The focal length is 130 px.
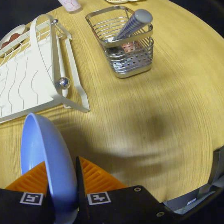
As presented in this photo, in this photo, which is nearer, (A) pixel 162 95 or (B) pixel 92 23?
(A) pixel 162 95

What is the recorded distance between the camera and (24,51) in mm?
296

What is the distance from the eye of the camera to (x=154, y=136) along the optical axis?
18.5 centimetres

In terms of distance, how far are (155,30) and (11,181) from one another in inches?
19.60

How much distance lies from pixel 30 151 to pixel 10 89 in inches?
8.11

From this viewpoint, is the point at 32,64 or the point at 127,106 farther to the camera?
the point at 32,64

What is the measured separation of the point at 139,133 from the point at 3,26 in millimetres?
794

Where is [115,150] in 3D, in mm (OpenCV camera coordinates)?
(7, 64, 189)

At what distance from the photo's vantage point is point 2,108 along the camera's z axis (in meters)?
0.253

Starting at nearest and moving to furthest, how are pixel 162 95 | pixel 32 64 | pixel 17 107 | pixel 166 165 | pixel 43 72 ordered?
pixel 43 72 → pixel 166 165 → pixel 162 95 → pixel 17 107 → pixel 32 64

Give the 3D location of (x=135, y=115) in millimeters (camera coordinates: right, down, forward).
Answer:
(35, 6, 199)

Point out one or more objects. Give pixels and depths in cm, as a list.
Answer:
- blue plate (46, 156): 8.8 cm
- bench (167, 115): 18.9 cm

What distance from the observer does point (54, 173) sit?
8.1 cm

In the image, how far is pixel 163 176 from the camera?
165mm

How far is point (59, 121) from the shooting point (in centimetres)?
21.8

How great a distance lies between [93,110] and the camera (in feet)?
0.698

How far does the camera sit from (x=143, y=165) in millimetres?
176

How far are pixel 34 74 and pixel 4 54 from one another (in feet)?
0.743
